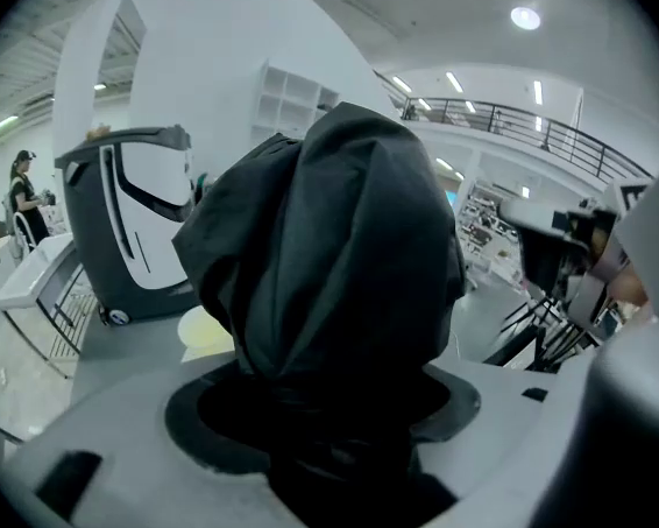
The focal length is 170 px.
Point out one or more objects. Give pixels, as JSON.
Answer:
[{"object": "folded black umbrella", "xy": [325, 232]}]

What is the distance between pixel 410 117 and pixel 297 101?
4.830 metres

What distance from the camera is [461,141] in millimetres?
3348

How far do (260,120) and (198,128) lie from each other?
2.147 feet

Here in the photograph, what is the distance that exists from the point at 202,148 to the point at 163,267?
1470 millimetres

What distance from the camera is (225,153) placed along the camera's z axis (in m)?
1.552

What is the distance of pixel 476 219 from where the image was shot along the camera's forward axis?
11.733 ft

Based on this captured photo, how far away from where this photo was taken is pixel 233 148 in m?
1.569

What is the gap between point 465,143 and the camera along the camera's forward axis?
130.31 inches

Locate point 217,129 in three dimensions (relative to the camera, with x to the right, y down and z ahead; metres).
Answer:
(-1.169, -1.403, 1.370)

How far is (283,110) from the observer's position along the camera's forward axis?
1.510m

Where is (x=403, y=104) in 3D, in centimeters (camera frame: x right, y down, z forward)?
(222.7, -474.0, 391.7)

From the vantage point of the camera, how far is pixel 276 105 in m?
1.440

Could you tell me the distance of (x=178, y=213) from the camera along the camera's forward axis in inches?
28.37
